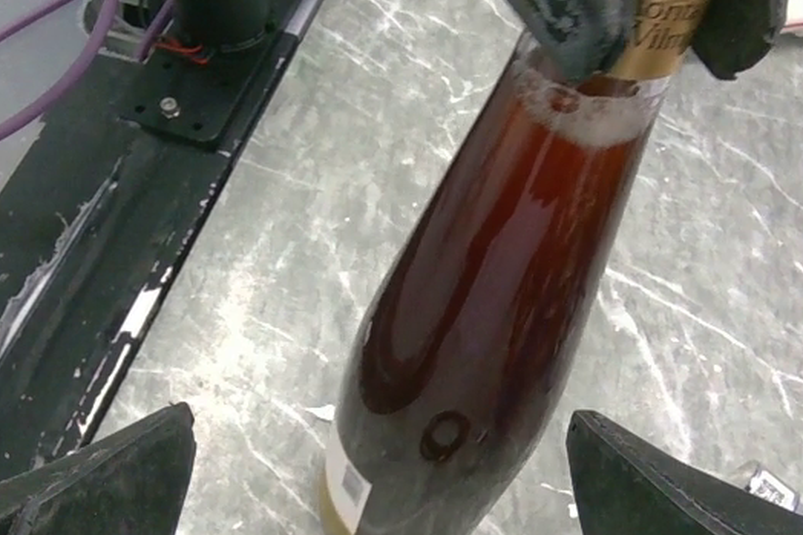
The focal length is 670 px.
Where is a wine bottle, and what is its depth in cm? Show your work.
Location: (474, 319)
Opposite edges: (412, 232), (591, 300)
Apparent size = sqrt((591 - 412)^2 + (300 - 232)^2) = 191 px
Real size ≈ 5.0 cm
Distance from the camera = focal length * real size / apparent size = 670 * 5.0 / 191 = 17.5 cm
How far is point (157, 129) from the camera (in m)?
0.426
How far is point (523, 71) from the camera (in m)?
0.133
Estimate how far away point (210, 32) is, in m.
0.439
